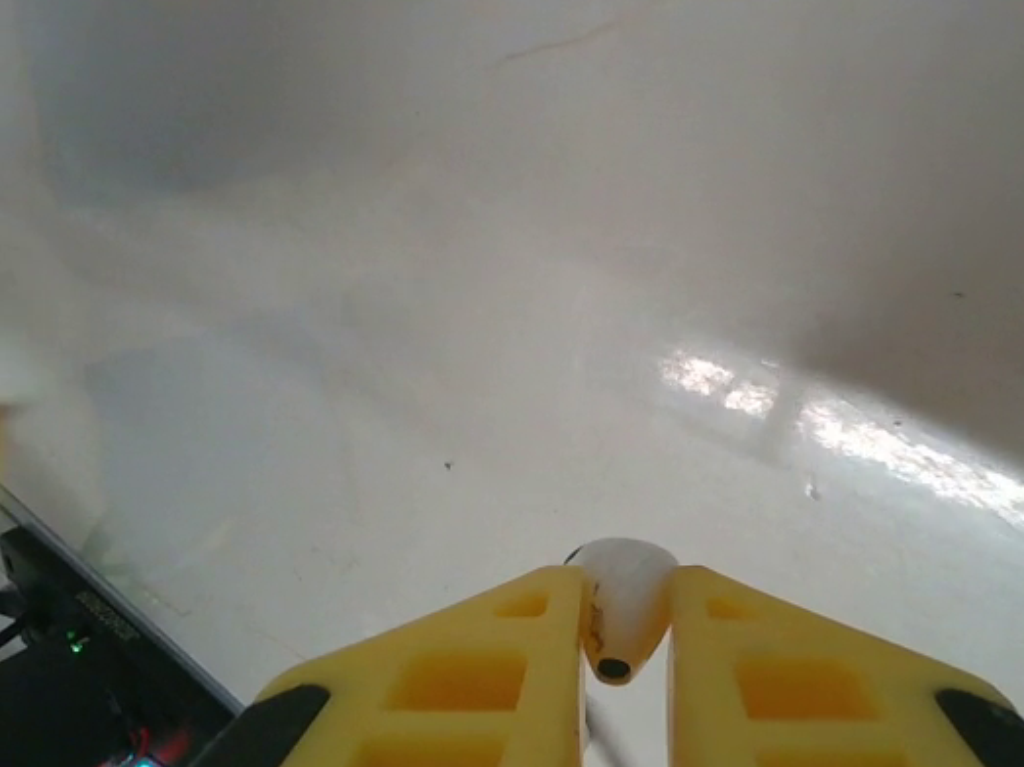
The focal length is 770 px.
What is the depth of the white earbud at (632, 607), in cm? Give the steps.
Actual size ≈ 1.4 cm
Edges: (615, 539), (646, 663)
Size in pixels = √((646 − 615)² + (663 − 539)²) = 128 px
Distance = focal length × actual size ÷ size in pixels = 770 × 1.4 ÷ 128 = 8.4 cm
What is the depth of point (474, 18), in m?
0.13
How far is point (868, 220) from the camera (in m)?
0.11
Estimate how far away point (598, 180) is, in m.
0.13
